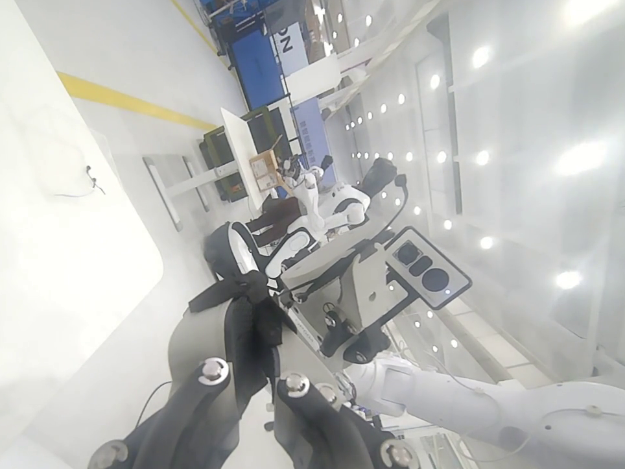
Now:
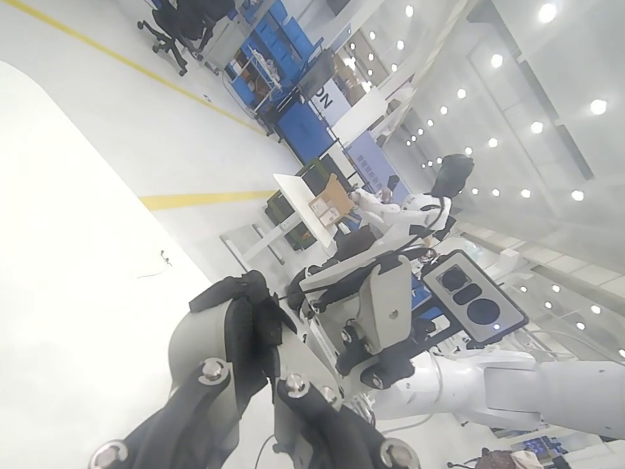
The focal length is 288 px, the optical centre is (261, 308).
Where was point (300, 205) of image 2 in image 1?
[240, 155]
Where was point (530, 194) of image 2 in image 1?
[419, 212]
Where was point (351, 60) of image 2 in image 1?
[321, 11]
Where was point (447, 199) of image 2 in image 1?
[367, 197]
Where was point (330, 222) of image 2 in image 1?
[267, 187]
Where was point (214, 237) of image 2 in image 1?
[136, 156]
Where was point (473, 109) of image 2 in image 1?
[405, 119]
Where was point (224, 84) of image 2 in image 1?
out of view
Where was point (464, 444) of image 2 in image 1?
hidden
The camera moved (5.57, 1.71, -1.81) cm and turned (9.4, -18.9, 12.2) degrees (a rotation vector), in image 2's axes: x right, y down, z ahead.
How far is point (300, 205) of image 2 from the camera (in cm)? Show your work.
Same point in image 1: (240, 155)
Lens distortion: small
With the camera's turn undone = (240, 155) rotated by (-9.4, 18.9, -12.2) degrees = (308, 207)
Shift in x = 308 − 300 = 8 px, too small to triangulate
Estimated depth ≈ 194.1 cm
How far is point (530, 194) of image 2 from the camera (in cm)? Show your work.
Same point in image 1: (419, 212)
Lens distortion: small
With the camera's turn undone = (419, 212) rotated by (-9.4, 18.9, -12.2) degrees = (533, 195)
Shift in x = 533 − 530 = 3 px, too small to triangulate
Estimated depth ≈ 513.1 cm
